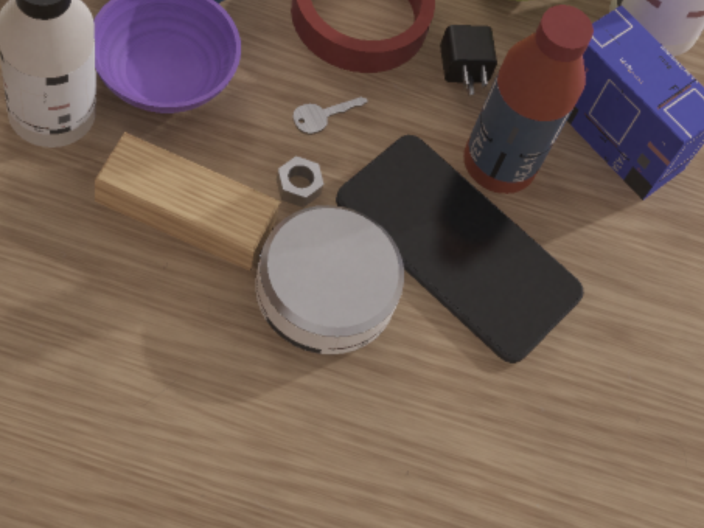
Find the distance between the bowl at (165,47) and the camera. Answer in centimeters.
85.1 cm
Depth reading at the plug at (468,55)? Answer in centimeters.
85.8 cm
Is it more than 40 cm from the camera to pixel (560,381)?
yes
